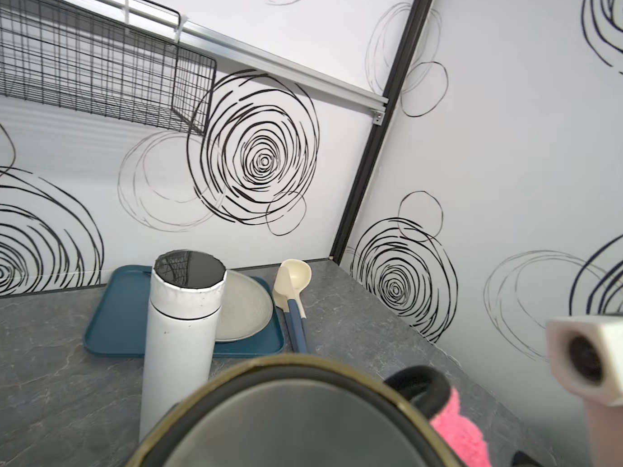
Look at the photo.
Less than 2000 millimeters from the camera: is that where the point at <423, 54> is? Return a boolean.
True
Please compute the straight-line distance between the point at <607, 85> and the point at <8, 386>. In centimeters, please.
Approximately 93.6 centimeters
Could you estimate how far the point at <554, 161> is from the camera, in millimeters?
Approximately 566 millimeters
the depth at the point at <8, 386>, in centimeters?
Approximately 33.6 centimeters
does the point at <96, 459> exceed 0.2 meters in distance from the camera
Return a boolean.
True
